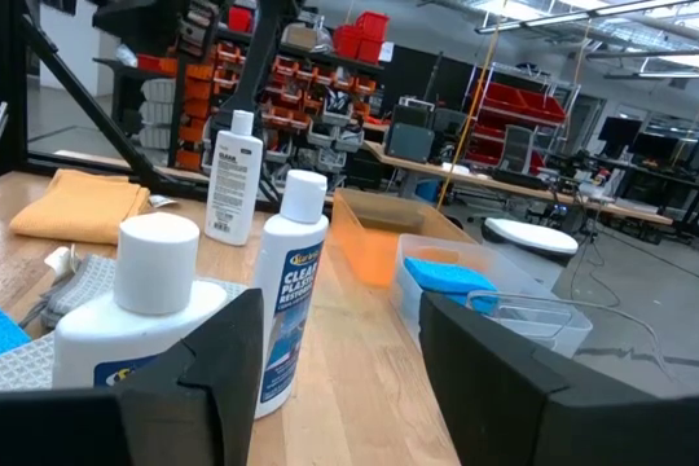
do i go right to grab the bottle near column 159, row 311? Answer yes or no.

no

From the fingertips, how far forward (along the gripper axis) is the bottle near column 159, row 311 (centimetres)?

around 2.9 centimetres

